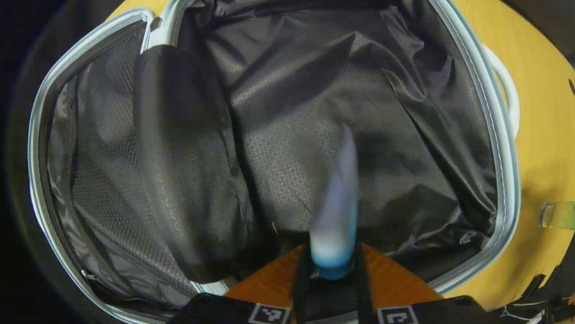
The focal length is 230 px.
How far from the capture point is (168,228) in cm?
10.4

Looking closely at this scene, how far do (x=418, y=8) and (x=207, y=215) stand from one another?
0.815ft

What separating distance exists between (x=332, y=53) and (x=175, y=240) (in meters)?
0.19

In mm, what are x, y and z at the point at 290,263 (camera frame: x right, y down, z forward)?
(-1, 66, 117)

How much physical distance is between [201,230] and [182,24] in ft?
0.51

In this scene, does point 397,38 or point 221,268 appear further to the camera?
point 397,38

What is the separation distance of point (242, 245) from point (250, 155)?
7.6 centimetres

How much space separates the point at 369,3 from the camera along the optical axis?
0.15m

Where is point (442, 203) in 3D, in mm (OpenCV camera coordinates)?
(136, 44, 161)

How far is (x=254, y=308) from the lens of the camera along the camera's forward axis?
6.8 centimetres

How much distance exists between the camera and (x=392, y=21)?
16.0cm

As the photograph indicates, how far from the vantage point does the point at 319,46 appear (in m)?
0.16

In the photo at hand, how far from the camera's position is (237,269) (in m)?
0.13

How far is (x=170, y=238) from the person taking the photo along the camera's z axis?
0.10 m

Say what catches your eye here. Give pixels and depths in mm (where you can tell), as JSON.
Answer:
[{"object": "open suitcase", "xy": [504, 183], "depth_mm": 101}, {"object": "pale blue tube", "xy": [337, 211]}, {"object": "yellow wooden table", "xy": [553, 135]}]

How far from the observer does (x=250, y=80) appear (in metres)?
0.17

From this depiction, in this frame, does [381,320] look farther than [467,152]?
No

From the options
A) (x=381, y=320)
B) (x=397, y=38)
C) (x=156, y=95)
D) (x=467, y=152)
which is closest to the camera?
(x=381, y=320)
